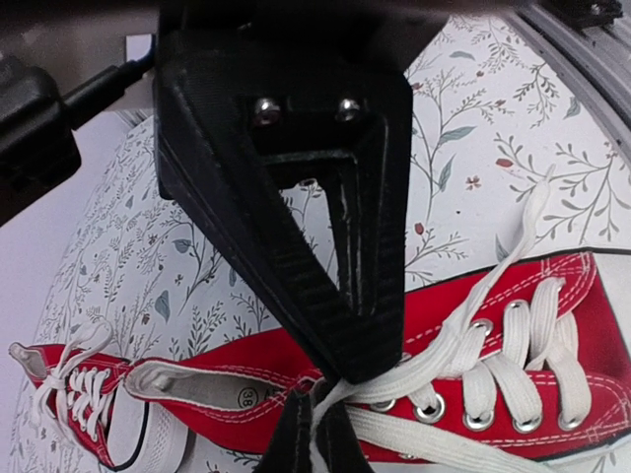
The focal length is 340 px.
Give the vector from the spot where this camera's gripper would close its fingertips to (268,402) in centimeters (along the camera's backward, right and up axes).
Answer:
(-2.9, -1.8, -1.7)

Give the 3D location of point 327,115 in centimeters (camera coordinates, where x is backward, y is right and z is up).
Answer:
(-7.5, 0.4, 2.7)

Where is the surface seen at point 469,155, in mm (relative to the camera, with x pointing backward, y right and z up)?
(-198, 102, 50)

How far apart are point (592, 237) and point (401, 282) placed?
0.14 metres

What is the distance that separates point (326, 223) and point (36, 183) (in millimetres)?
180

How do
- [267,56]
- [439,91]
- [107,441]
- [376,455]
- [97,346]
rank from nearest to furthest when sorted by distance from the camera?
1. [267,56]
2. [376,455]
3. [107,441]
4. [97,346]
5. [439,91]

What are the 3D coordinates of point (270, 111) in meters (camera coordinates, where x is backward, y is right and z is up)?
(-0.067, -0.009, 0.025)

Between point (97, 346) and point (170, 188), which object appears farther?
point (97, 346)

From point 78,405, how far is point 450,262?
268 mm

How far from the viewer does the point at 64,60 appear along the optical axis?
0.06 metres

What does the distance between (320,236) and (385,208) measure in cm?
14.4

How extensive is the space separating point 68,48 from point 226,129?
5.4cm

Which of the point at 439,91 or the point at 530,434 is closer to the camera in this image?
the point at 530,434

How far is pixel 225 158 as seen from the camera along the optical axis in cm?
6.1

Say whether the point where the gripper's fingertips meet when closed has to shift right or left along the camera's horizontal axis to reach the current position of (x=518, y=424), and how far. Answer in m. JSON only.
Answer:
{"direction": "right", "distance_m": 0.060}

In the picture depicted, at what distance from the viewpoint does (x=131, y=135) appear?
61.4 cm

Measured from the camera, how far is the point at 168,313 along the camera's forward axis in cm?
25.4

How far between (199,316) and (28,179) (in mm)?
190

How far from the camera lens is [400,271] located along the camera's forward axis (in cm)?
7.8

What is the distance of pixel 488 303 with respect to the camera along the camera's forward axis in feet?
0.36

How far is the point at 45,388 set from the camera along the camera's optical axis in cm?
18.1

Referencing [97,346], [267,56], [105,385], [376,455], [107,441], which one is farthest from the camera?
[97,346]

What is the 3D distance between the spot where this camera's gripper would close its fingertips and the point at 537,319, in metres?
0.08

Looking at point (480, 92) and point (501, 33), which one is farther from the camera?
point (501, 33)

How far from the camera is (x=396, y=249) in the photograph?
0.08 m

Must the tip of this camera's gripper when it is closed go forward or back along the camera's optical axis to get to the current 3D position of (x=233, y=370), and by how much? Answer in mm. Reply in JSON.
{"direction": "forward", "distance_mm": 49}

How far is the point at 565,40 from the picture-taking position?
0.21 meters
